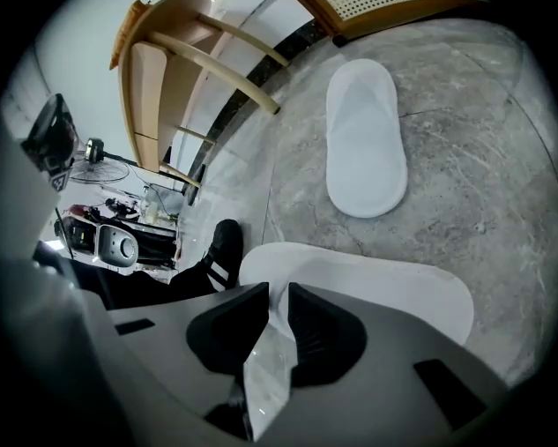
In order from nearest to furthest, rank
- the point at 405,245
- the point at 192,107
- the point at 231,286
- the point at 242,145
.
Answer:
the point at 405,245 < the point at 231,286 < the point at 242,145 < the point at 192,107

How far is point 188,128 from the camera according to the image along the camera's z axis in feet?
2.706

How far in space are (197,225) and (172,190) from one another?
237.0cm

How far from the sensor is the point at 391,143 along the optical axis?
104 mm

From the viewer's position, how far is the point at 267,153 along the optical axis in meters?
0.293

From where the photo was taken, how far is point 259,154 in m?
0.321

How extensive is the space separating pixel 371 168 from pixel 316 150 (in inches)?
3.78

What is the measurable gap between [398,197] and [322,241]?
0.093 meters

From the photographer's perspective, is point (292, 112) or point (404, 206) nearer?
point (404, 206)

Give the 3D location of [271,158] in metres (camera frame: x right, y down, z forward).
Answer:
(-0.018, -0.143, 0.276)

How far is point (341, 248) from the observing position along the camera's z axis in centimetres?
13.6

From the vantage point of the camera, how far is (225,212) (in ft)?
1.311

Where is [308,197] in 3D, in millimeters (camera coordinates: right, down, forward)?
(42, -37, 182)

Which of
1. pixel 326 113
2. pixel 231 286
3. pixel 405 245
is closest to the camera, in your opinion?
pixel 405 245

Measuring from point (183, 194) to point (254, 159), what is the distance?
2742mm

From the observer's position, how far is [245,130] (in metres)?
0.472

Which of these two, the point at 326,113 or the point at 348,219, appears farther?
the point at 326,113

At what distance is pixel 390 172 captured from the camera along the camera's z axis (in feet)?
0.344

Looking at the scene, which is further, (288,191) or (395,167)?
(288,191)

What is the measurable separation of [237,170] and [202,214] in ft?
1.205

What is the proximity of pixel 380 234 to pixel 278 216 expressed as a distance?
14.9 cm

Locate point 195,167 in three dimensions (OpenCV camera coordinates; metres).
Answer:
(-1.016, -0.677, 1.400)

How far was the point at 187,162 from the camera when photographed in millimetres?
1325
